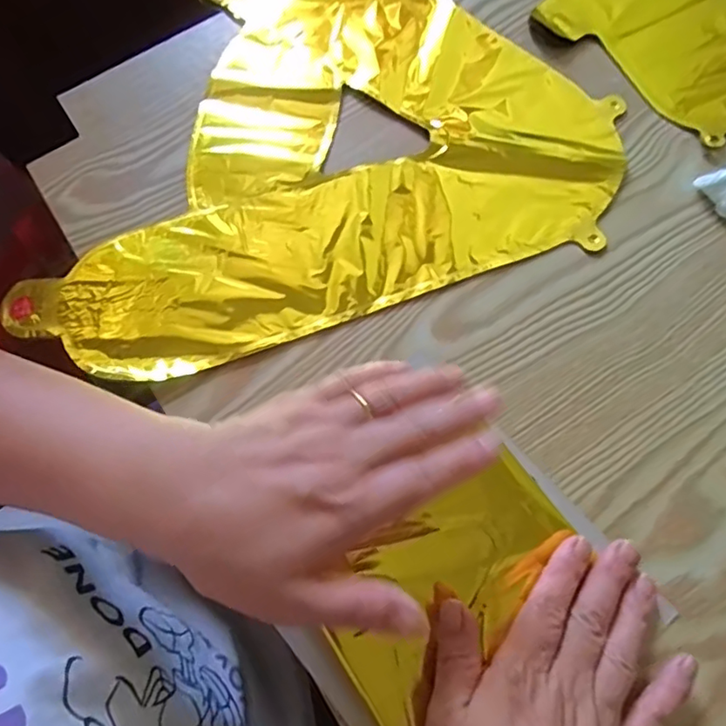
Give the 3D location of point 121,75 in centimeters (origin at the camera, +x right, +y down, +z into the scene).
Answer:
(-17.8, -21.2, 41.0)

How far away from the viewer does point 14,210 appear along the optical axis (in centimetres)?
84.8

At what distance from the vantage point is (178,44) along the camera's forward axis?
42.0cm

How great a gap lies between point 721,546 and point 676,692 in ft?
0.273

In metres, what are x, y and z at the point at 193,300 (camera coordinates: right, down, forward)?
(-0.106, -0.039, 0.354)

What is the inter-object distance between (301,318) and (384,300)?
2.12 inches

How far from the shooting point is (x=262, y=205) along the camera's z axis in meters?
0.380

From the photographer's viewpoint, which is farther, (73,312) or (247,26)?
(247,26)

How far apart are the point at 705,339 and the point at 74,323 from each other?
0.387 meters

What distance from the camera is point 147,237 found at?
367mm

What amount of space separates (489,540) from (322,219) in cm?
22.0

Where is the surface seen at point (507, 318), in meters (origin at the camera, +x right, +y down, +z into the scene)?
(0.089, -0.028, 0.363)

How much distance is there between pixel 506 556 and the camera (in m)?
0.315

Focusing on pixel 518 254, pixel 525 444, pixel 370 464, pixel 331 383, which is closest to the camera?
pixel 370 464

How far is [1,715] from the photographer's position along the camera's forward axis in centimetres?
18.2

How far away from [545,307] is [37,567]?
1.030ft

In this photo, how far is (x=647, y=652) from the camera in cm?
31.0

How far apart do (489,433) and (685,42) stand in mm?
357

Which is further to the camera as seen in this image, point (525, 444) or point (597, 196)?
point (597, 196)

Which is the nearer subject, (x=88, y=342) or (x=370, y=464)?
(x=370, y=464)

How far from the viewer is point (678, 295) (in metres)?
0.372

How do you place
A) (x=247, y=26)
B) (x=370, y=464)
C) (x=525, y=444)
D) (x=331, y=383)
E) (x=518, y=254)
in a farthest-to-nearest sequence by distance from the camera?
(x=247, y=26)
(x=518, y=254)
(x=525, y=444)
(x=331, y=383)
(x=370, y=464)

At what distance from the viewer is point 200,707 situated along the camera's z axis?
11.88 inches
